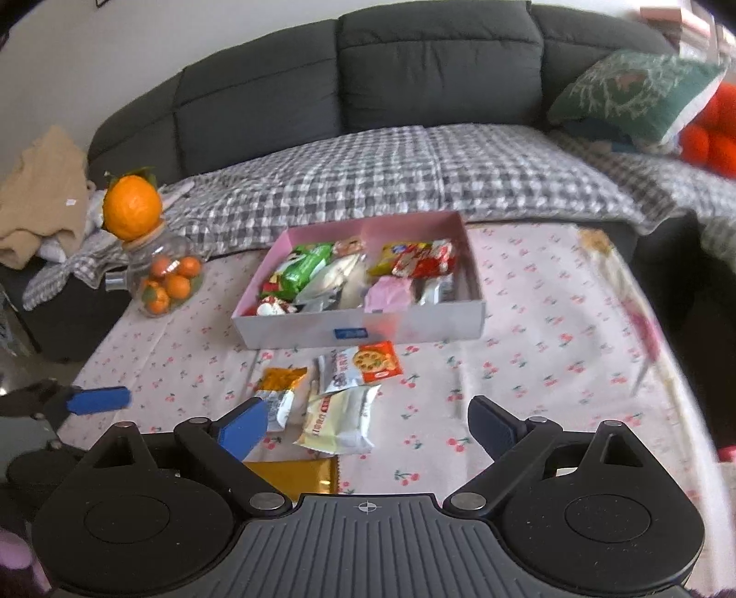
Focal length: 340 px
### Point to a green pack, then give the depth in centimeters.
column 306, row 269, 39.0 cm

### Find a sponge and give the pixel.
Not found

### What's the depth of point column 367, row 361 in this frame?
30.1 cm

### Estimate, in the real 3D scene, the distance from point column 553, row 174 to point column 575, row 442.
51.2 cm

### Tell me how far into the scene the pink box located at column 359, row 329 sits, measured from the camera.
32.1 cm

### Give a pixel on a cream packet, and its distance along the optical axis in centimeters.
column 343, row 419, 25.2 cm

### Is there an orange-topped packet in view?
Yes

